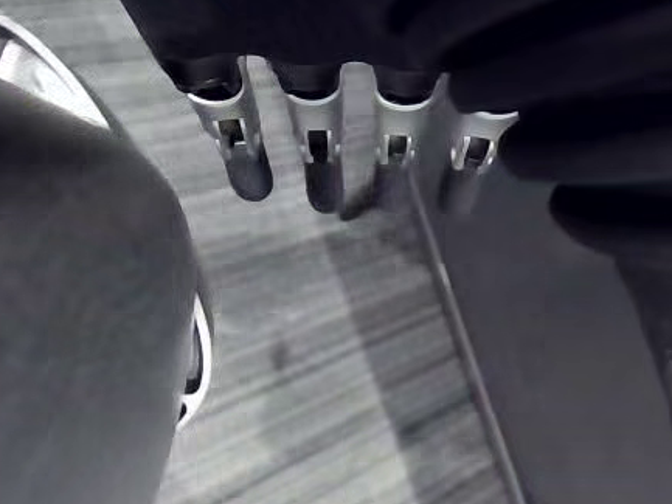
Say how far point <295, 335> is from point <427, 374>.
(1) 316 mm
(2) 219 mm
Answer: 2
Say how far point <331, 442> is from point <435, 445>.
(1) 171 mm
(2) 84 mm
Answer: 1
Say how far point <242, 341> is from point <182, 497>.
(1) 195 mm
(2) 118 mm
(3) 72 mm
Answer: 1
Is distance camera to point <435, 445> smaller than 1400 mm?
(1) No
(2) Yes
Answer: 2
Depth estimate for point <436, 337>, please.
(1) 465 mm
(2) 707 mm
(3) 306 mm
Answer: 2
